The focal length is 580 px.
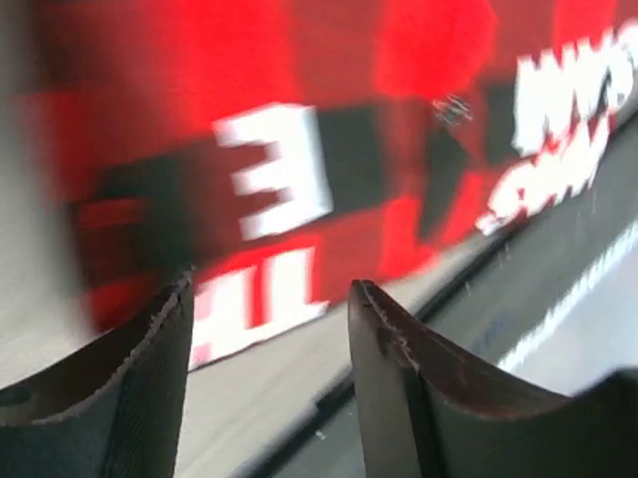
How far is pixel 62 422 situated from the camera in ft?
0.175

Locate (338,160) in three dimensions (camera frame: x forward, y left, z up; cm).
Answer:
(19.3, -0.6, 2.6)

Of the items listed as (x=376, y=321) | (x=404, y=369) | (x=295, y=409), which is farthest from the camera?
(x=295, y=409)

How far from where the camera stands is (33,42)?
0.160 m

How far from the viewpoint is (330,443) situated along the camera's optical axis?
362 millimetres

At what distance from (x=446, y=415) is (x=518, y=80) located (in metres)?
0.194

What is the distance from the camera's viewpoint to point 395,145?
206 millimetres

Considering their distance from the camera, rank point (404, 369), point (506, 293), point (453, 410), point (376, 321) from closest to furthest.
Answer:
point (453, 410), point (404, 369), point (376, 321), point (506, 293)

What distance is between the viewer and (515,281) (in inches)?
16.13

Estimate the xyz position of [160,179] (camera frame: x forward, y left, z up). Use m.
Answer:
(0.165, 0.046, 0.017)

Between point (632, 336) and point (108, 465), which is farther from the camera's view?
point (632, 336)

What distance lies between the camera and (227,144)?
0.167 m

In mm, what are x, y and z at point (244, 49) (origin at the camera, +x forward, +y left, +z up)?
(159, 21, 53)

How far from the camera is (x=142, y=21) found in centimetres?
14.1

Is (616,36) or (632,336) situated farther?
(632,336)

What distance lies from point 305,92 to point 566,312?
39.1 cm

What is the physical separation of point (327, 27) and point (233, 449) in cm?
22.6

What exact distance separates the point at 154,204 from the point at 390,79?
0.087 m

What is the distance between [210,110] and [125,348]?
0.281 ft

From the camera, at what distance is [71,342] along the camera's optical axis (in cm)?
21.5

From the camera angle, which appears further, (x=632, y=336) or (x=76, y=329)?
(x=632, y=336)

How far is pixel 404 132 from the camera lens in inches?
8.12

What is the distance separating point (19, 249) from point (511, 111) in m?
0.190
